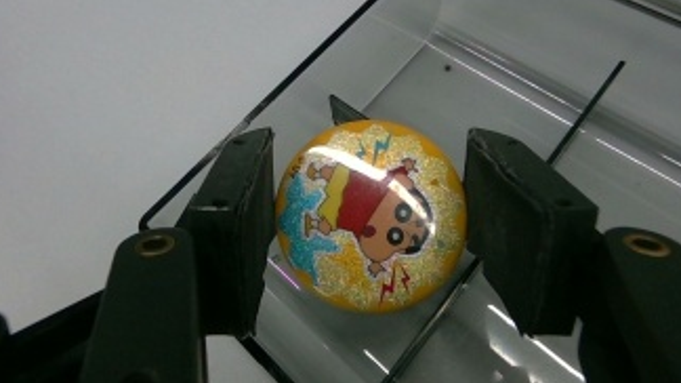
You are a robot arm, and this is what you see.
the round yellow glitter badge near (x=370, y=203), width
Reply in plain English.
Around 3.8 cm across.
Say the depth of the round yellow glitter badge near (x=370, y=203). Reply in plain English.
Roughly 9.0 cm from the viewpoint.
